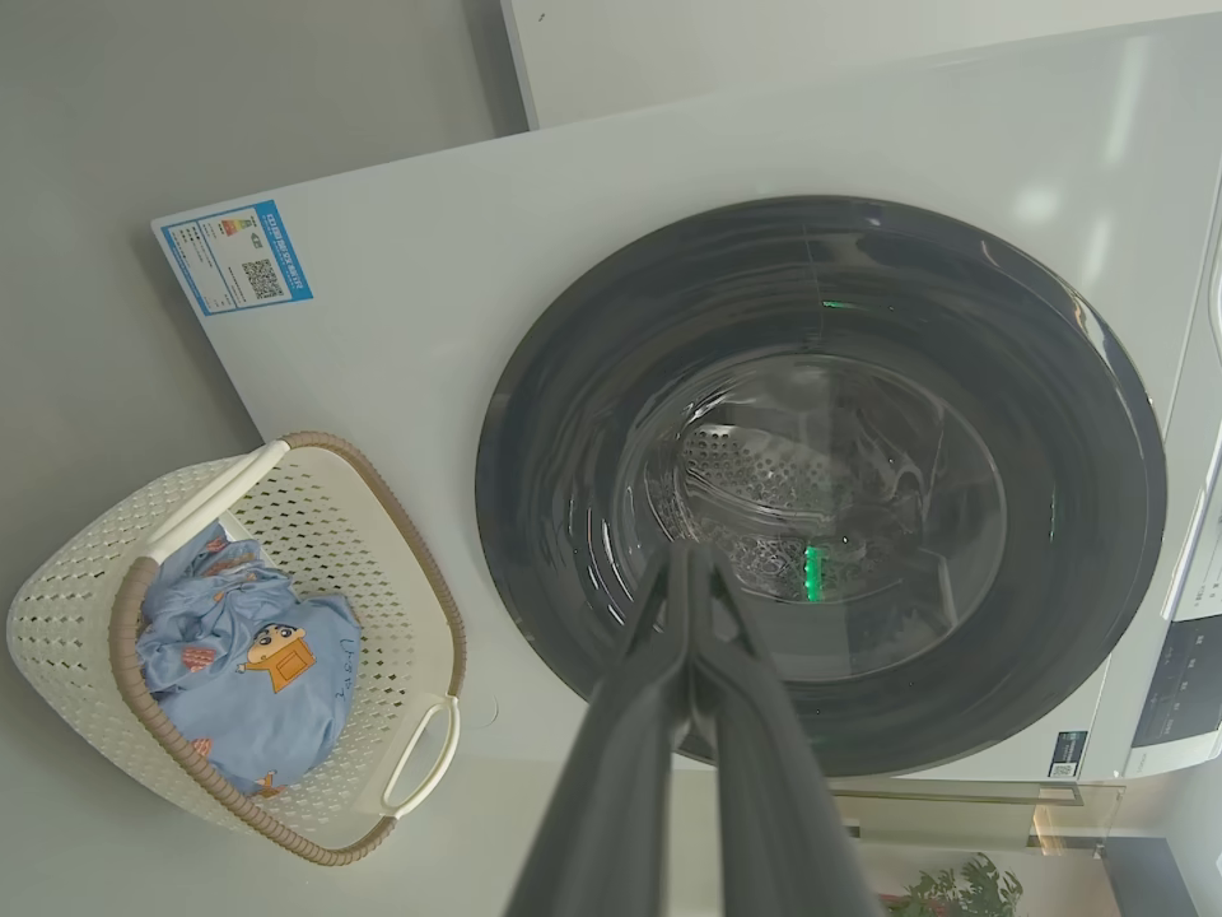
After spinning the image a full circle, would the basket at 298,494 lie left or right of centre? left
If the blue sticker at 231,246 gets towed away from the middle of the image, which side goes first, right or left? left
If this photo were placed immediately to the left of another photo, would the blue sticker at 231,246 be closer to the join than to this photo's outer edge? no
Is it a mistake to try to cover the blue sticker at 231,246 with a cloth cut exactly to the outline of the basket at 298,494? no
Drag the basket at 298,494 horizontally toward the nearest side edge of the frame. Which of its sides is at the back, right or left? right
